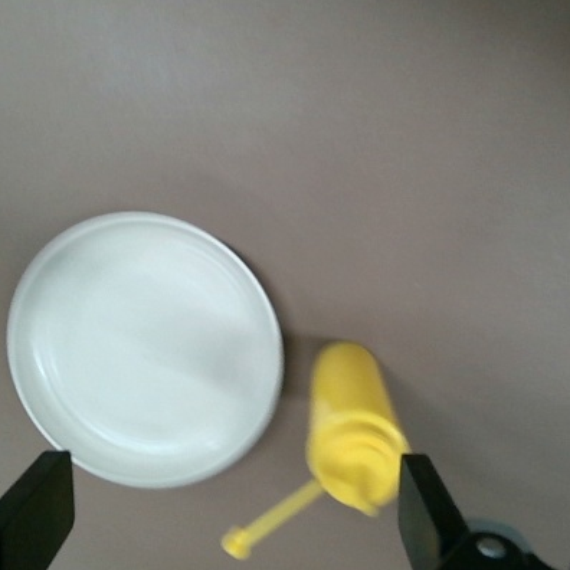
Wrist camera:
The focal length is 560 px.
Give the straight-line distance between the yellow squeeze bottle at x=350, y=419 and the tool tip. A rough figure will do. 119 mm
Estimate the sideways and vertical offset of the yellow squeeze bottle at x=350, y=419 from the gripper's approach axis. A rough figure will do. right 47 mm, down 29 mm
